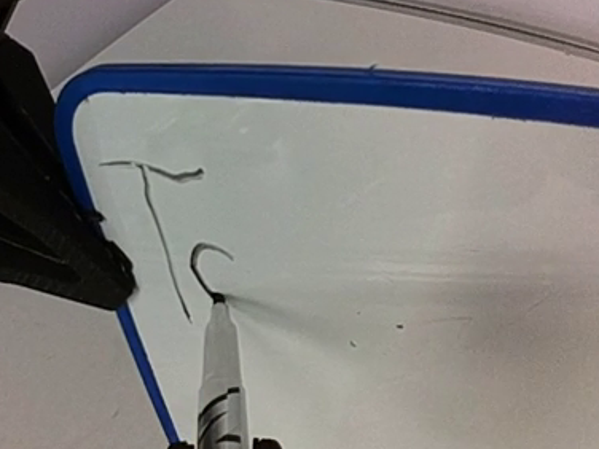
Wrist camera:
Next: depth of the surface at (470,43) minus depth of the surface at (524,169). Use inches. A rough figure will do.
15
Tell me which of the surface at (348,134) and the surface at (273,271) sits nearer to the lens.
surface at (348,134)
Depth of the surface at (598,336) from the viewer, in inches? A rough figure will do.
4
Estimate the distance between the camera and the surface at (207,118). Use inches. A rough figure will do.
4
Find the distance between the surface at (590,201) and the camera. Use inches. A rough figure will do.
4
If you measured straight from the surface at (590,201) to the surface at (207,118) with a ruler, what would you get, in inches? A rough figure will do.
3
